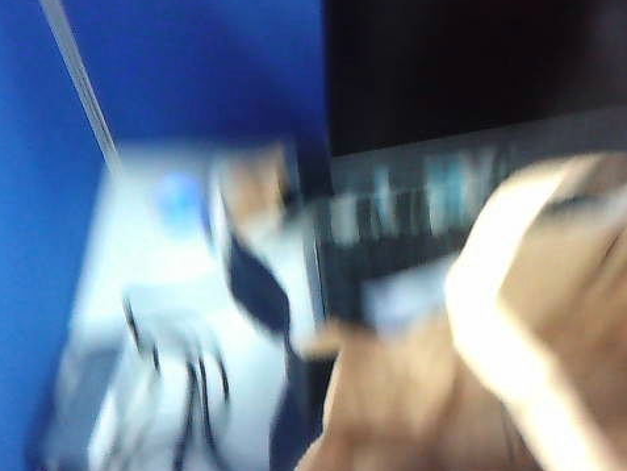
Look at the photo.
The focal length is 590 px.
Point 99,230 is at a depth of 60.5 cm.
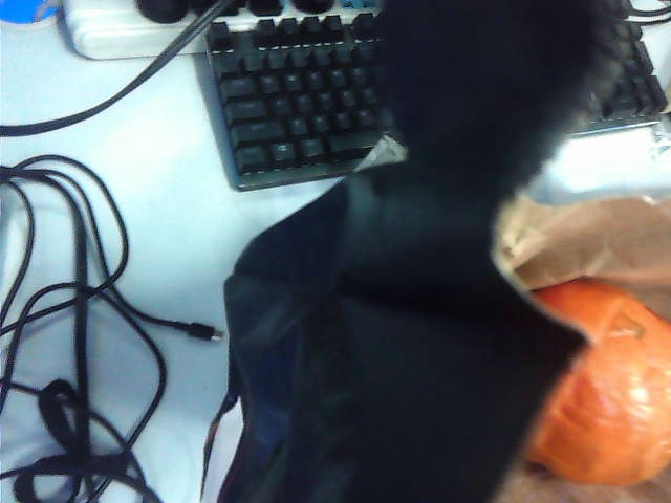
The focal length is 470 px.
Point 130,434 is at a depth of 31.9 cm.
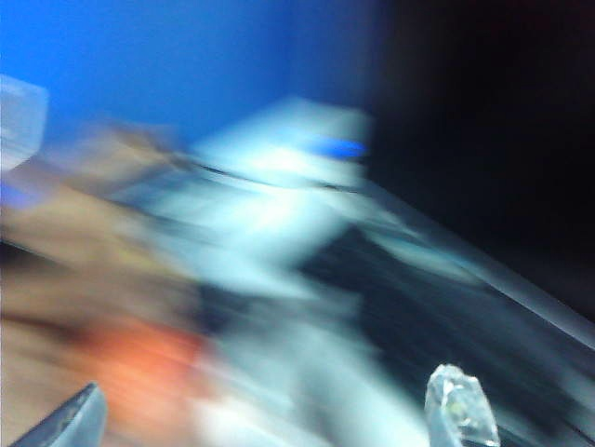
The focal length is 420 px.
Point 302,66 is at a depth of 64.0 cm.
